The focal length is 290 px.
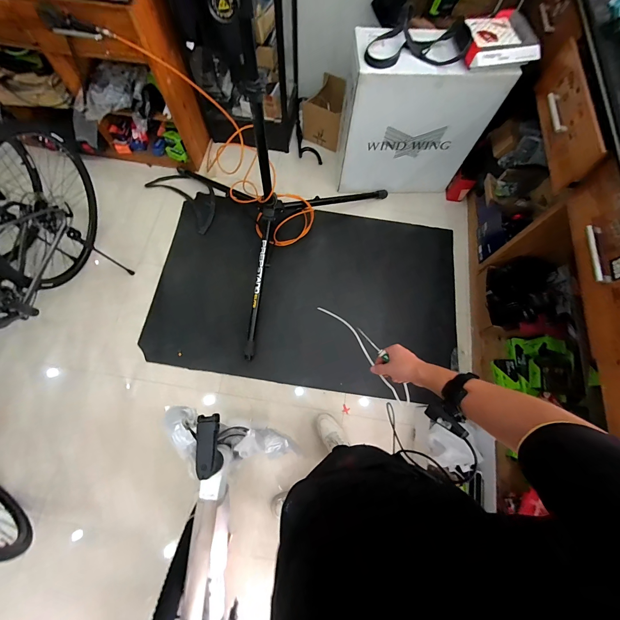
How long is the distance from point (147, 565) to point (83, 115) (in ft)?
7.469

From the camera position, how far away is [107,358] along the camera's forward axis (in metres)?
1.435

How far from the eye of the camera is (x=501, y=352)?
1376 mm

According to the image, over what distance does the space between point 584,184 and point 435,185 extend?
894 millimetres

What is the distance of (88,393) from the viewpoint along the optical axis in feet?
4.512

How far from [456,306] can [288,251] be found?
976mm

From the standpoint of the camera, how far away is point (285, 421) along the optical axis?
1.394m

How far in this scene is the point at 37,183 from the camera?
64.84 inches

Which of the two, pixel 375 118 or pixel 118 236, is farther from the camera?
pixel 118 236

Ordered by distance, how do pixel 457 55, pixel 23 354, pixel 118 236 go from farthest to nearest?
pixel 118 236 → pixel 23 354 → pixel 457 55

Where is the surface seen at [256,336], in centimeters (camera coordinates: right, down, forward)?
(-27.1, 13.2, 145.4)

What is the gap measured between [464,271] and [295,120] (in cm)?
143.1

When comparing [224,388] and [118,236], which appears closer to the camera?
[224,388]

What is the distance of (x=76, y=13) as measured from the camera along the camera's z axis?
3.756ft

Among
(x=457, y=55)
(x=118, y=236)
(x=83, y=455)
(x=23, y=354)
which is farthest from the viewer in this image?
(x=118, y=236)

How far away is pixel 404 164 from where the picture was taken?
1.602 meters

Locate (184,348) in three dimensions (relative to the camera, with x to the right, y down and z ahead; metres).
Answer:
(-0.651, 0.199, 1.487)

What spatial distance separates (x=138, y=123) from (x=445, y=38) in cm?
152.2

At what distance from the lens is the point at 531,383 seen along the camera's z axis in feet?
4.203

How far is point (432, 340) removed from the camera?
5.101 feet

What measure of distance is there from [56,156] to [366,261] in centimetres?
165.6

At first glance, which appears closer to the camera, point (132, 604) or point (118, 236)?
point (132, 604)

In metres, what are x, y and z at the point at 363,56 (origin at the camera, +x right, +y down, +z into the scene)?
(0.213, -1.016, 1.154)
